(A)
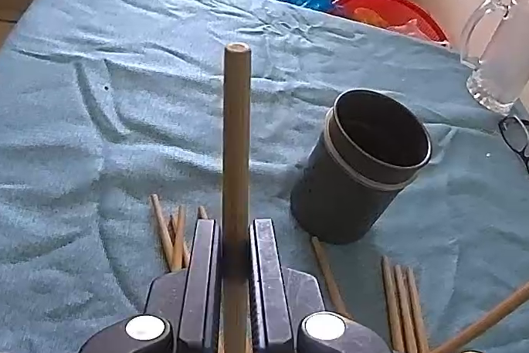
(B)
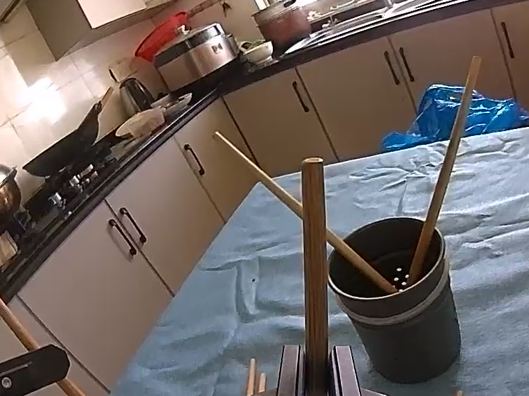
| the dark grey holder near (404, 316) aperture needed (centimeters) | 7.4 |
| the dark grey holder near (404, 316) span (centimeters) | 12.2 |
